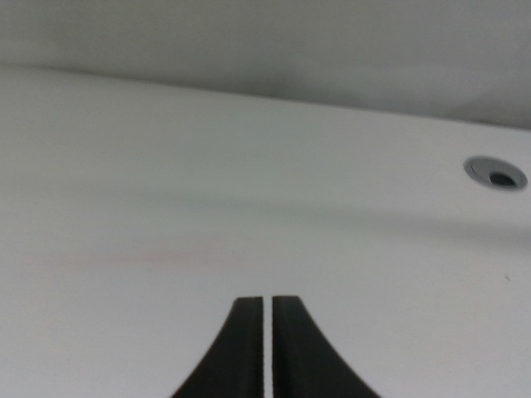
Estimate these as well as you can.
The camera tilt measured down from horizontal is 36 degrees.
